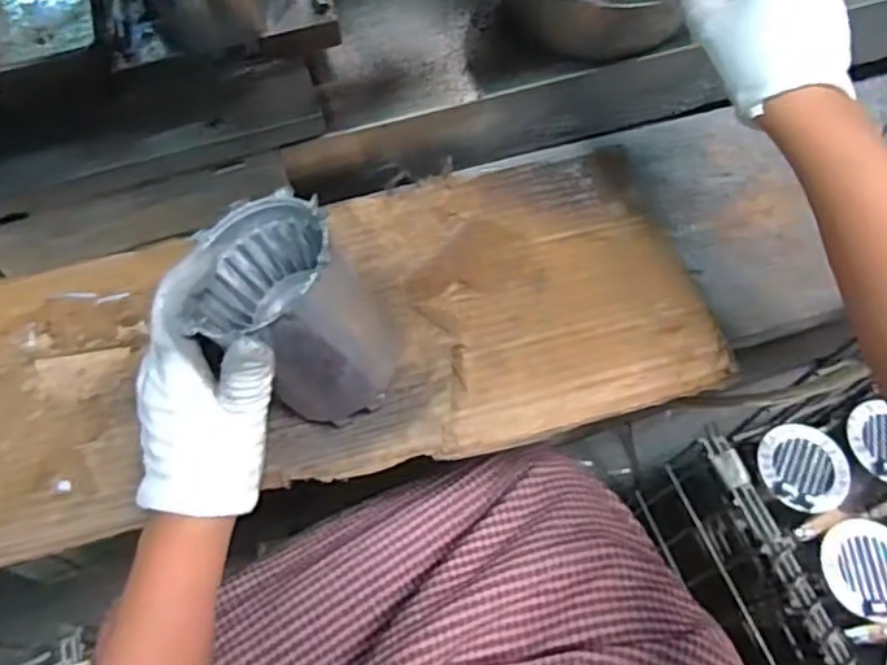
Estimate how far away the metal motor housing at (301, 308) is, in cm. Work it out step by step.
Edges: (224, 215), (341, 425)
Actual size ≈ 14.7 cm
Size in pixels = √((341 - 224)² + (425 - 215)²) = 240 px
Focal length ≈ 740 px
Depth = focal length · actual size / size in pixels = 740 · 14.7 / 240 = 45.3 cm
